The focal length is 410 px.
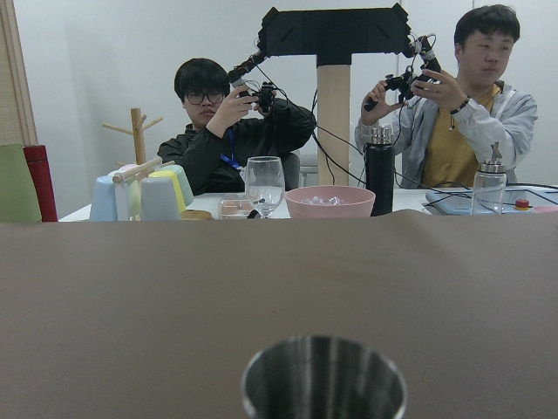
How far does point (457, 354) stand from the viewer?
31.8 centimetres

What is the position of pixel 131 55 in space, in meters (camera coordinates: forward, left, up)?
(2.434, 0.891, 0.938)

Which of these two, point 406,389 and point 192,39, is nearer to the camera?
point 406,389

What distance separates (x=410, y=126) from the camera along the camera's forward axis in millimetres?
1635

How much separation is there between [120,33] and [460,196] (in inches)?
86.55

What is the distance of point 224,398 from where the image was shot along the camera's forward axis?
279 mm

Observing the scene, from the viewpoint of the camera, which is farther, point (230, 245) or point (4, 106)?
point (4, 106)

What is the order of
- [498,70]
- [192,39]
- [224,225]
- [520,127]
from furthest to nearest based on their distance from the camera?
[192,39], [498,70], [520,127], [224,225]

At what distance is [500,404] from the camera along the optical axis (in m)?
0.27

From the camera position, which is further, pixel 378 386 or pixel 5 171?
pixel 5 171

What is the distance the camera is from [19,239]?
2.057 feet

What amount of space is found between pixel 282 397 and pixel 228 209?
0.76 meters

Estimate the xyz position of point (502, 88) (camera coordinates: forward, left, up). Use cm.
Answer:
(148.4, -81.9, 45.2)

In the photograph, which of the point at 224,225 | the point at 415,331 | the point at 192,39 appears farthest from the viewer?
the point at 192,39

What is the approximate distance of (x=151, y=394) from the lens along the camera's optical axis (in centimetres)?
28.4

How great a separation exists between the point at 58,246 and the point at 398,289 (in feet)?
1.57

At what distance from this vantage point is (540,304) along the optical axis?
391 millimetres

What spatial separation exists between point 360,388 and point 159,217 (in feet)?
1.87

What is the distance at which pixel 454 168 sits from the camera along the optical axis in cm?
151.5

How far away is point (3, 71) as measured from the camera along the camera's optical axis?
1633 mm

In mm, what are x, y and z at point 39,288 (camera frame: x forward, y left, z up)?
(457, 271, -87)

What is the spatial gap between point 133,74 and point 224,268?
91.00 inches

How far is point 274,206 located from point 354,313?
0.40 meters
